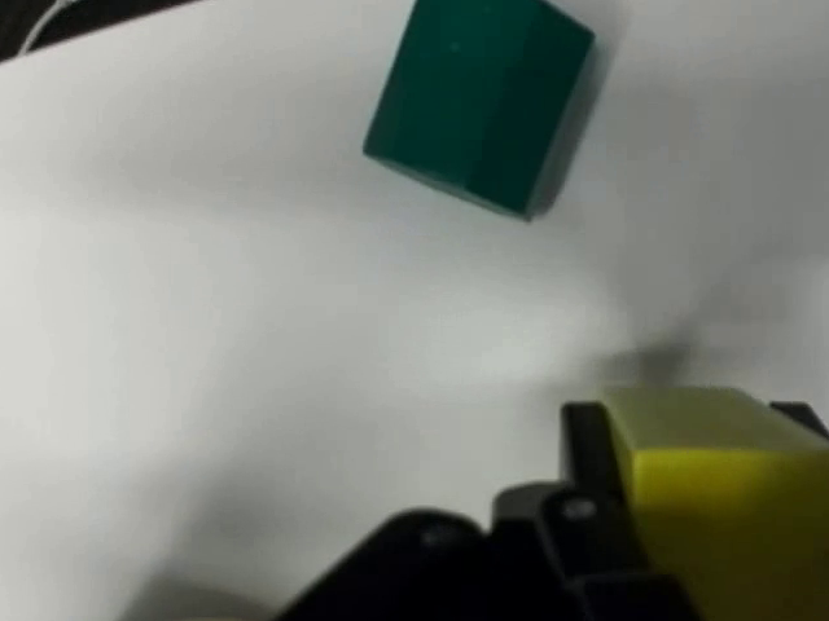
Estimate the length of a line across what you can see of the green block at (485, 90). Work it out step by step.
Real span ≈ 3.7 cm
Endpoints: (395, 58), (561, 118)
Span in pixels = √((561 - 395)² + (118 - 58)²) = 177 px
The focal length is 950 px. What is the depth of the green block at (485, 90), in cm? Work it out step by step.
Depth = focal length · real span / span in pixels = 950 · 3.7 / 177 = 19.9 cm
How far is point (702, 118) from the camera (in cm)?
21.7
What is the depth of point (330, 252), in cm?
22.9
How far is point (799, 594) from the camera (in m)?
0.134
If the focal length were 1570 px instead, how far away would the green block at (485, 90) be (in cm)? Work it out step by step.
Depth = focal length · real span / span in pixels = 1570 · 3.7 / 177 = 32.8 cm
